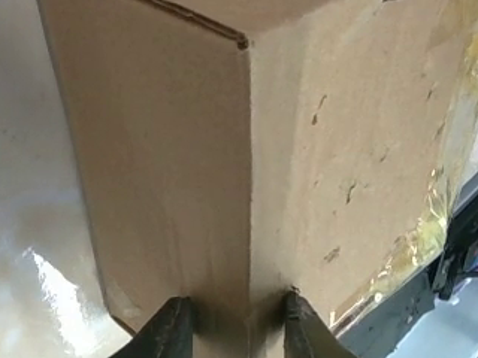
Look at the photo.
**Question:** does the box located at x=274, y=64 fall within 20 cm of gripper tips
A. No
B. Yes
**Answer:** B.

